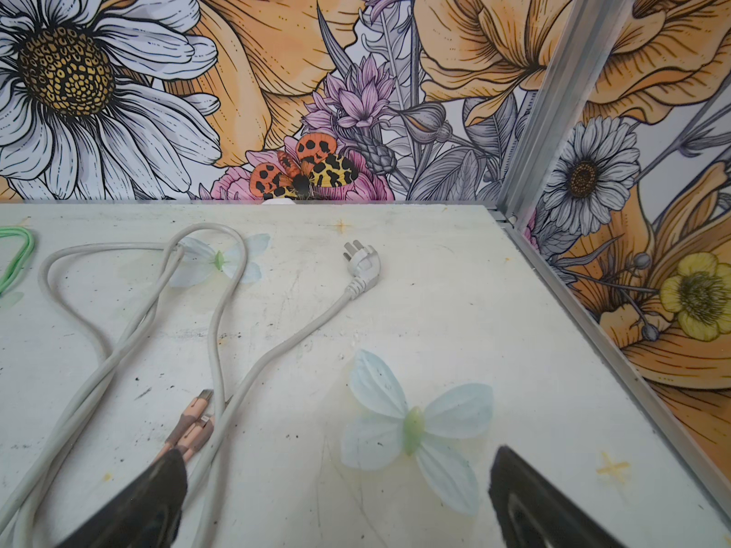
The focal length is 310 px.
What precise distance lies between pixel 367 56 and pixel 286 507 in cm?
40.8

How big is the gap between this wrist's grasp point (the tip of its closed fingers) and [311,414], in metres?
0.120

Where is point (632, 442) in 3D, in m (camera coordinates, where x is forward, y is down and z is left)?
(0.216, 0.105, -0.176)

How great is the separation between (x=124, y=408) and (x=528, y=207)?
1.693 ft

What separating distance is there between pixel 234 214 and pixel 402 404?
29.5cm

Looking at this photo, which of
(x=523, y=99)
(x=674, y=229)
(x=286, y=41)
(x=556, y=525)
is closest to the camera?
(x=556, y=525)

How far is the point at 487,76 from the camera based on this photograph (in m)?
0.396

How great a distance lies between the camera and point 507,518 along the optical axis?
3.29 inches

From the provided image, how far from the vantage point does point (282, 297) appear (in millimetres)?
280

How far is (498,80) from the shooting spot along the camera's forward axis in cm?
39.9

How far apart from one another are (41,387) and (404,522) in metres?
0.258

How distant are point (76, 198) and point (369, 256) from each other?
0.438 metres

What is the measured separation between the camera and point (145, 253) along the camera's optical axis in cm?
30.9

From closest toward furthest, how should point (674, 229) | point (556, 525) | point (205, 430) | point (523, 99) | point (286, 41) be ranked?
1. point (556, 525)
2. point (205, 430)
3. point (674, 229)
4. point (286, 41)
5. point (523, 99)

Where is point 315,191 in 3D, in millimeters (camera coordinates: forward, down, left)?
(453, -112, 76)

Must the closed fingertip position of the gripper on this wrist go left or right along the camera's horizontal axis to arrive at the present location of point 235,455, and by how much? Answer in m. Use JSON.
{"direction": "left", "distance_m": 0.071}

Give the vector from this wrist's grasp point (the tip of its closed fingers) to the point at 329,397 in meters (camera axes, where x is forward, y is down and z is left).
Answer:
(0.122, 0.028, 0.017)

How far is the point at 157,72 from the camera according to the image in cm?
33.8

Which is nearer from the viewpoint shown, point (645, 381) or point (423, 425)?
point (423, 425)

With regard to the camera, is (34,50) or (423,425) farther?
(34,50)

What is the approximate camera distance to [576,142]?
1.313ft

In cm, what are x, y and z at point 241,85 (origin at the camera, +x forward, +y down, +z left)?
(35.9, -20.7, 14.7)

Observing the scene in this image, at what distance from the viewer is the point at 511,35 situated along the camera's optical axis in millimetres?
373

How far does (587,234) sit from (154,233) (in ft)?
1.637

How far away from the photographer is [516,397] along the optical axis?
0.759ft

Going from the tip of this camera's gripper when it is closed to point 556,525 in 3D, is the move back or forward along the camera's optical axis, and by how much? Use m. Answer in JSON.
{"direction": "back", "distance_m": 0.025}

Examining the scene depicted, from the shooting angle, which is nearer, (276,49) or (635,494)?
(635,494)
